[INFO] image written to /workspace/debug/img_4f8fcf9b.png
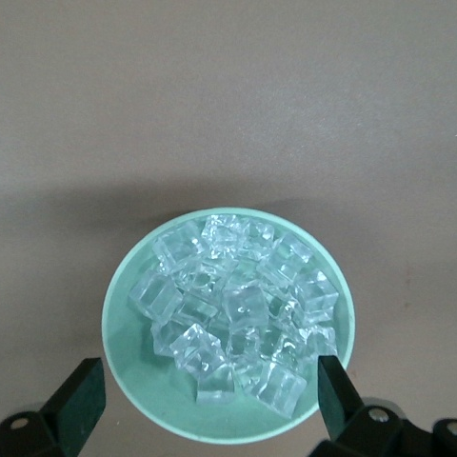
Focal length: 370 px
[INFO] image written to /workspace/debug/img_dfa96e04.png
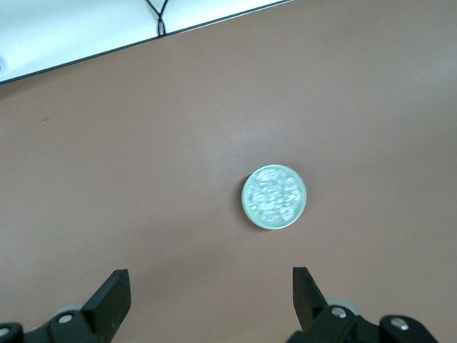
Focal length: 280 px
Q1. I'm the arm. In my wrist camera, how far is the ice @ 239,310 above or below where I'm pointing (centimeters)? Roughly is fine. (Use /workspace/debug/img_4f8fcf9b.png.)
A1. 1 cm up

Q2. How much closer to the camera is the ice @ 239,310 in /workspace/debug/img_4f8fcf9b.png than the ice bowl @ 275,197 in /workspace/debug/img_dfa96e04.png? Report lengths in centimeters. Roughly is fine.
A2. 39 cm

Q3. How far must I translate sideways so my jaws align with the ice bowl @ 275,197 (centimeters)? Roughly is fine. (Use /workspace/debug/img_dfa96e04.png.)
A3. 11 cm right

